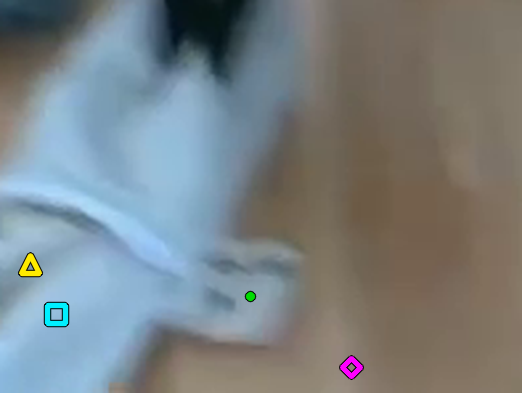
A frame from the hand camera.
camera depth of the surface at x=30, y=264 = 21.5cm
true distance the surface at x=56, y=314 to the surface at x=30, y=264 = 1.5cm
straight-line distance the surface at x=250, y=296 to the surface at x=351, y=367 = 3.5cm
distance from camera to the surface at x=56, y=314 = 21.2cm
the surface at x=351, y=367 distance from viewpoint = 23.0cm
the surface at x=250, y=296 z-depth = 24.1cm
